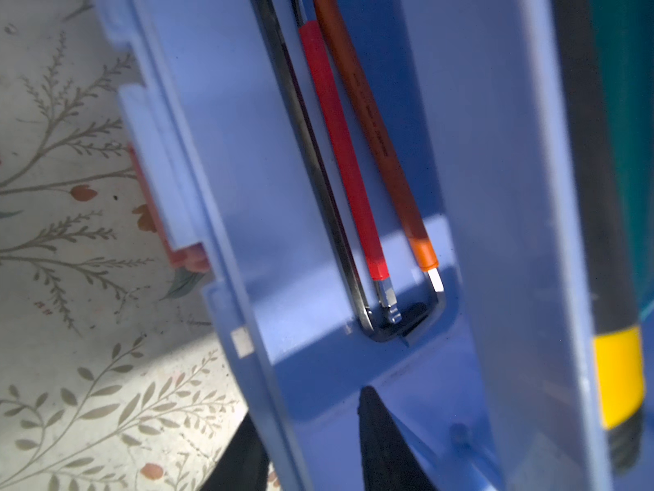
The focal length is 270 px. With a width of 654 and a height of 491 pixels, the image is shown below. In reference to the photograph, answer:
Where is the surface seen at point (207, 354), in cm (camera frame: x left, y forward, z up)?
(5.7, 12.8, -4.8)

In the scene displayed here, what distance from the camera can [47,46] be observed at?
3.93 inches

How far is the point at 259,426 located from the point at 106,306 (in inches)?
3.41

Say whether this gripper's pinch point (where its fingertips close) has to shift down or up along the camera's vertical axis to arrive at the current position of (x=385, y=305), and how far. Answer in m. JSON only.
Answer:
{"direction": "up", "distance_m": 0.021}

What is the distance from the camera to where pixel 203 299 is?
0.127 meters

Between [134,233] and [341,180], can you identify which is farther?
[341,180]

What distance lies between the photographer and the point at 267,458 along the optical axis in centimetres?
7.5

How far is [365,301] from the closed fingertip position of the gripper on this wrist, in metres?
0.061

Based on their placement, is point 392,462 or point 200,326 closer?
point 392,462

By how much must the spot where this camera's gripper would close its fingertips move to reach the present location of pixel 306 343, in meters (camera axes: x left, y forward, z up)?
(0.006, 0.046, 0.004)

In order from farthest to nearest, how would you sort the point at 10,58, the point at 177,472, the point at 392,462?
the point at 177,472 > the point at 10,58 > the point at 392,462

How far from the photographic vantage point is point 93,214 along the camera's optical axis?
10.8cm

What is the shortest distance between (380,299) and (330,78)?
0.105 meters

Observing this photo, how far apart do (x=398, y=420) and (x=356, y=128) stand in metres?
0.135

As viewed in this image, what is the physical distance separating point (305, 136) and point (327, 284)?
0.225 ft

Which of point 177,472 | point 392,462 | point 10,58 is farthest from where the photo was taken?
point 177,472

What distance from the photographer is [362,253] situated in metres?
0.145

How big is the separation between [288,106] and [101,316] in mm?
118

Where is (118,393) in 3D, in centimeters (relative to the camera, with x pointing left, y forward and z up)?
(8.9, 11.3, -5.9)

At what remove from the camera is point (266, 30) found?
0.123 meters

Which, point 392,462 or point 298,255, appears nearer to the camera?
point 392,462

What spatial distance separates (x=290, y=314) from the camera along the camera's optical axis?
137 millimetres

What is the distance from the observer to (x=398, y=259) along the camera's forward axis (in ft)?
0.507

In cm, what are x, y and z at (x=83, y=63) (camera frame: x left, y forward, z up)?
(9.6, 10.5, 6.7)

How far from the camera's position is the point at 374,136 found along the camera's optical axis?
0.140m

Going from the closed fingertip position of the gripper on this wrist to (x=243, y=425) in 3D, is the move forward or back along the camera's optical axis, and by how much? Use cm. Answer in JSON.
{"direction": "back", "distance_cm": 1.9}
